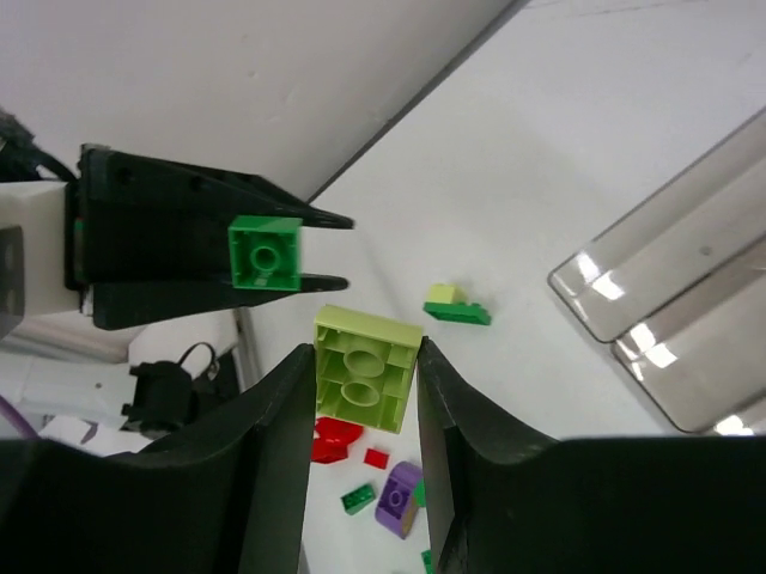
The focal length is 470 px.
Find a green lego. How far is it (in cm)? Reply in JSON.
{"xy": [265, 244], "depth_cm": 22.2}
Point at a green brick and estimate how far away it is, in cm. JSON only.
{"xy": [357, 499], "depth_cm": 47.4}
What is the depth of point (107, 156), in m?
0.201
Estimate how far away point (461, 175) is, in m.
0.577
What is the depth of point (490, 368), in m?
0.457
